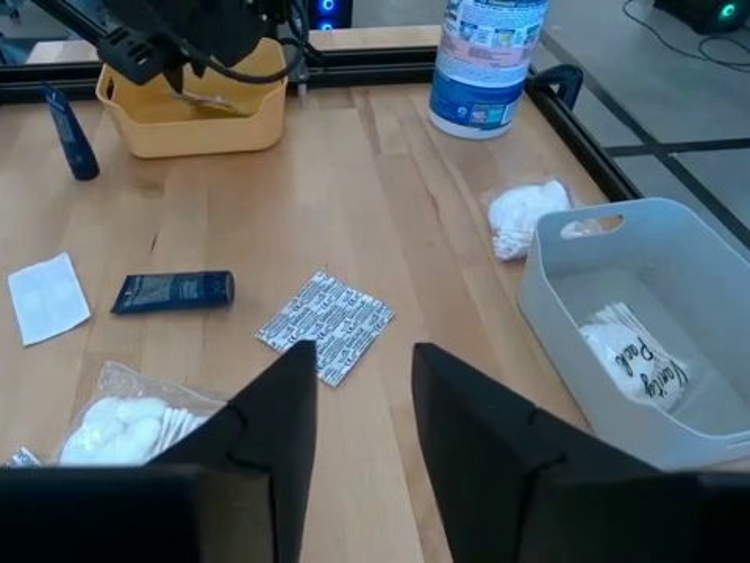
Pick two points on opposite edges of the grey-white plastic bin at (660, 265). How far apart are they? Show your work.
Physical size ≈ 16.9 cm
Opposite edges: (590, 421), (741, 256)
Apparent size = √((741 - 590)² + (421 - 256)²) = 224 px
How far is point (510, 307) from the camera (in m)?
0.445
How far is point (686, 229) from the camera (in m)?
0.412
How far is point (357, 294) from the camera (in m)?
0.451
